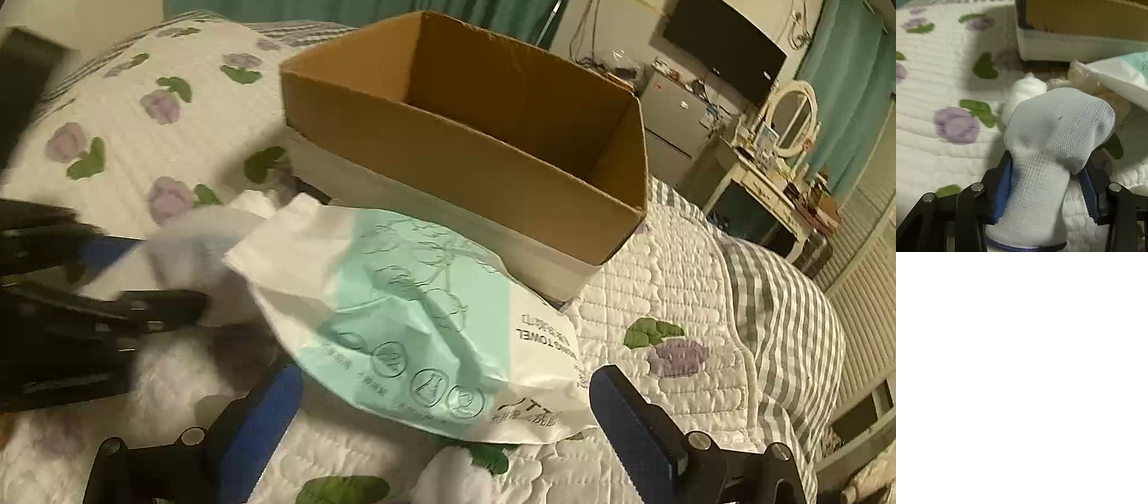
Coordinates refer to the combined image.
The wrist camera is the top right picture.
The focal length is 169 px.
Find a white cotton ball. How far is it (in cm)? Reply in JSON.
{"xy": [1030, 87], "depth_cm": 15.4}
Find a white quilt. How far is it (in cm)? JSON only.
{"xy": [909, 82], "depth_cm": 14.1}
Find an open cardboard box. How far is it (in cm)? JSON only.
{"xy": [1090, 11], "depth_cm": 12.6}
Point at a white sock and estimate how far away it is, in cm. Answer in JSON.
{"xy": [1054, 136], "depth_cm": 9.8}
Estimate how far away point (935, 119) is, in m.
0.137
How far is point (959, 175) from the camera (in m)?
0.125
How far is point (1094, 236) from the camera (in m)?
0.116
